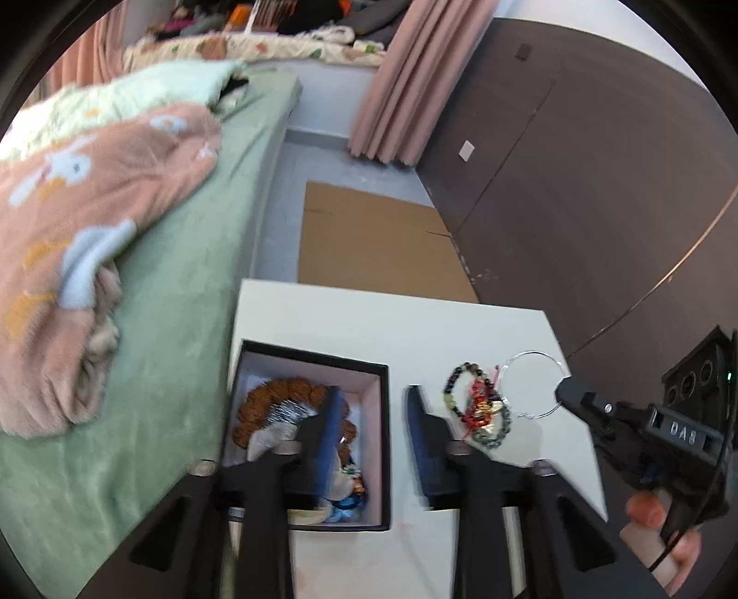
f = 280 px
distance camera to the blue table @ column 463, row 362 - Not found
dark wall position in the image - column 576, row 184
